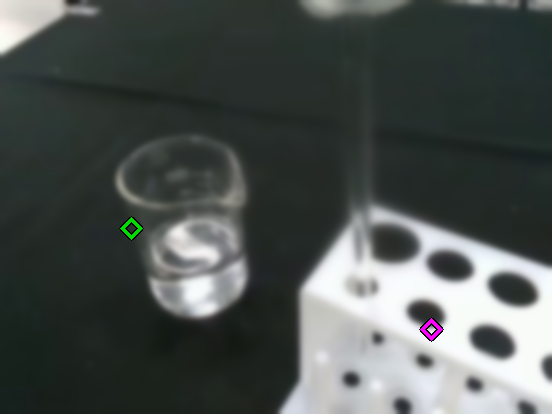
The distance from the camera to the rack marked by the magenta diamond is 22 centimetres.
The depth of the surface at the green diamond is 41 centimetres.
